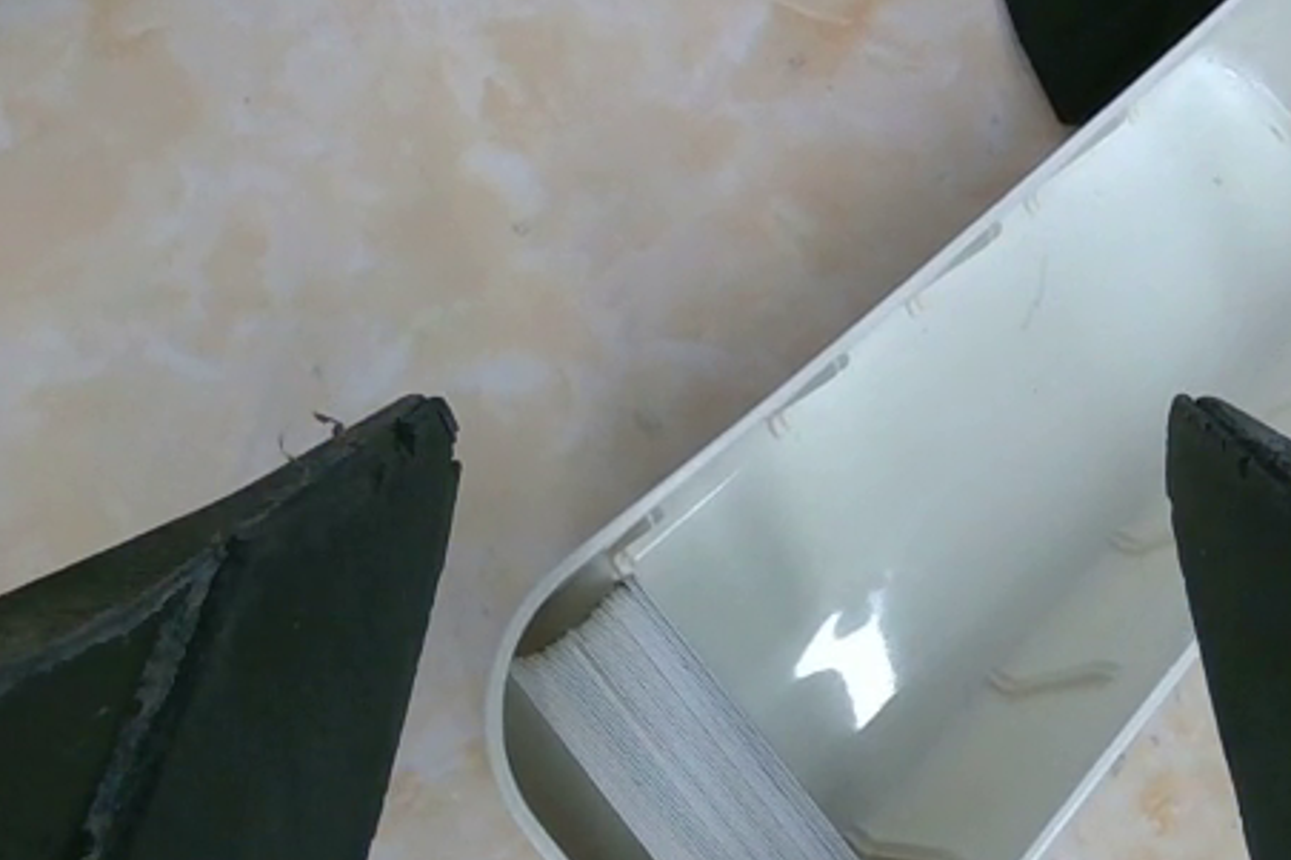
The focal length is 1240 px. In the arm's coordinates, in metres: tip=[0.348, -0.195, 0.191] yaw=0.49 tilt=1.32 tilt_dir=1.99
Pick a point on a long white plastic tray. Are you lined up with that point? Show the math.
Long white plastic tray: pixel (898, 552)
Going straight down, the gripper lands at: (652, 594)
Error right in the image ≈ 0.074 m
Error up in the image ≈ 0.024 m
Image right, in the arm's axes = (cos(yaw), sin(yaw)) = (cos(0.49), sin(0.49)) = (0.882, 0.471)
Image up, in the arm's axes = (-sin(yaw), cos(yaw)) = (-0.471, 0.882)
Move = error right × image right + error up × image up = 0.074 × (0.882, 0.471) + 0.024 × (-0.471, 0.882) = (0.054, 0.056) m
New position = tip + move = (0.348, -0.195) + (0.054, 0.056) = (0.402, -0.139) m
Distance to move = √(0.054² + 0.056²) = 0.078 m
Lined up (within 0.02 m)? 0.078 ≥ 0.02, so no
